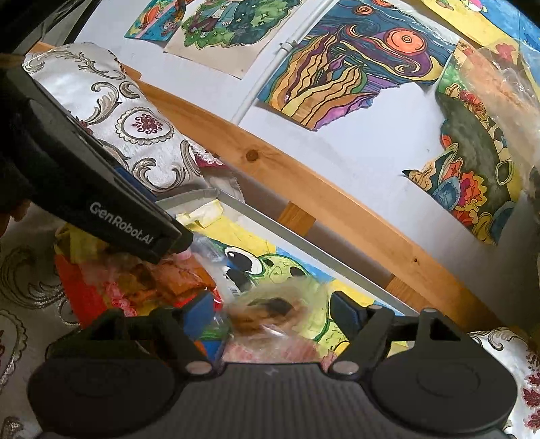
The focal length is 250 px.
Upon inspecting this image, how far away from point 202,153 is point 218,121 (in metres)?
0.070

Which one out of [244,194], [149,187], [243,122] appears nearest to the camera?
[149,187]

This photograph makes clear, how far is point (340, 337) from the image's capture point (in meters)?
0.241

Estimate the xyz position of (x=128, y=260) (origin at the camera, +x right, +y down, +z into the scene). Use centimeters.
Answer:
(-10.1, 1.9, 15.5)

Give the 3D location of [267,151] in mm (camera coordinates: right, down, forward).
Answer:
(-7, -120, 351)

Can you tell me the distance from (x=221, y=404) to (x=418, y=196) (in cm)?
41.9

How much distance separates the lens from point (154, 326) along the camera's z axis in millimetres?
80

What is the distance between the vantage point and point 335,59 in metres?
0.363

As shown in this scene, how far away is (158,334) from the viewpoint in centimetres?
7.5

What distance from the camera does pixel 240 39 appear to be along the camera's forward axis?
39.7 centimetres

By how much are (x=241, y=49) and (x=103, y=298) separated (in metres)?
0.497

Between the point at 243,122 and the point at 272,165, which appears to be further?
the point at 243,122

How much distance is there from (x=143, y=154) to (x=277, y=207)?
197 mm

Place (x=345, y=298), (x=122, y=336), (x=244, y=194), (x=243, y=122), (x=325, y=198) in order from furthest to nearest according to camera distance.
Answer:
(x=243, y=122) → (x=244, y=194) → (x=325, y=198) → (x=345, y=298) → (x=122, y=336)

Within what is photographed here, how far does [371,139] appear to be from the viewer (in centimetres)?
37.2

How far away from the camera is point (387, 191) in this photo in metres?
0.376

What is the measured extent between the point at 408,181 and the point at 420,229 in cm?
8.2

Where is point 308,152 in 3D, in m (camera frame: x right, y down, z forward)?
(0.061, -0.136, 0.402)

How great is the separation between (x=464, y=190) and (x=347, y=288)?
27.8 centimetres

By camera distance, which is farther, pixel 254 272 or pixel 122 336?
pixel 254 272

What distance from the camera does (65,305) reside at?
139 millimetres

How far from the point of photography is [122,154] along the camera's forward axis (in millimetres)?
230

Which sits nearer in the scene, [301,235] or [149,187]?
[149,187]
